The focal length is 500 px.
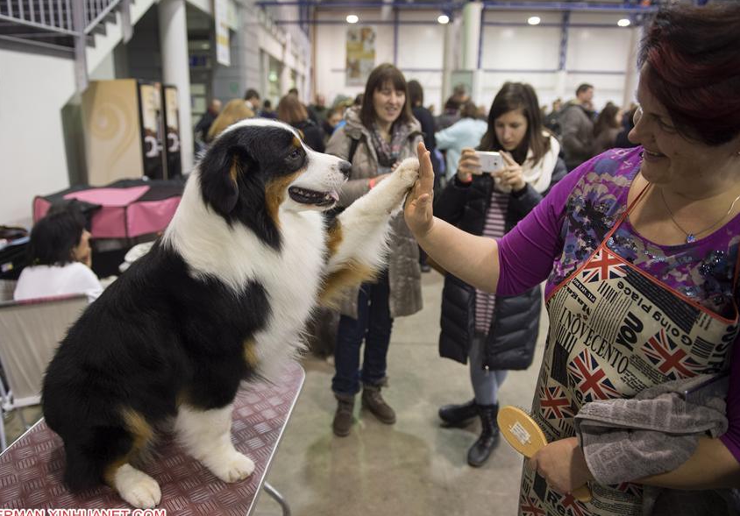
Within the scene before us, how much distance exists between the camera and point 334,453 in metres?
2.71

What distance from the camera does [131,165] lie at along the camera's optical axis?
222 inches

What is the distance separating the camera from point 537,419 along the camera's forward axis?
1240 millimetres

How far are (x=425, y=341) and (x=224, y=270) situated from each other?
2.92 m

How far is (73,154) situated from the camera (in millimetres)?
5523

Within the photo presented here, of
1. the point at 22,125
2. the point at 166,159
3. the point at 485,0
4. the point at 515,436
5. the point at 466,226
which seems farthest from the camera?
the point at 485,0

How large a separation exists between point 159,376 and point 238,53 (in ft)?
35.3

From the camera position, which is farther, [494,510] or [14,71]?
[14,71]

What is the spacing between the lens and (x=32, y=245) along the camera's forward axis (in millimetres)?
2552

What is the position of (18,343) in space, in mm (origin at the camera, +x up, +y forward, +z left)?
(-399, 2294, 1631)

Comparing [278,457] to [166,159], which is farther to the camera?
[166,159]

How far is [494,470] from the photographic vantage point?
2608 millimetres

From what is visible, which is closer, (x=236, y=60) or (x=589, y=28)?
(x=236, y=60)

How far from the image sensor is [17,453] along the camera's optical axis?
149 centimetres

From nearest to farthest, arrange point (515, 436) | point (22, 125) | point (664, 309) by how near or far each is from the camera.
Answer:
point (664, 309) < point (515, 436) < point (22, 125)

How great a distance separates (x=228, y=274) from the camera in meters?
1.33

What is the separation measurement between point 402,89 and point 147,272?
1.70 m

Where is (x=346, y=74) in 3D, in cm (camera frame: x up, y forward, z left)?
(783, 2118, 99)

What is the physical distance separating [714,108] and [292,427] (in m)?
2.67

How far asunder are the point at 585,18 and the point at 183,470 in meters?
22.8

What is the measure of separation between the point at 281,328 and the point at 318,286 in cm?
21

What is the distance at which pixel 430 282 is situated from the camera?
5.37 meters

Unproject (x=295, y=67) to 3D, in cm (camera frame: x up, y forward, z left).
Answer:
(708, 1854, 276)
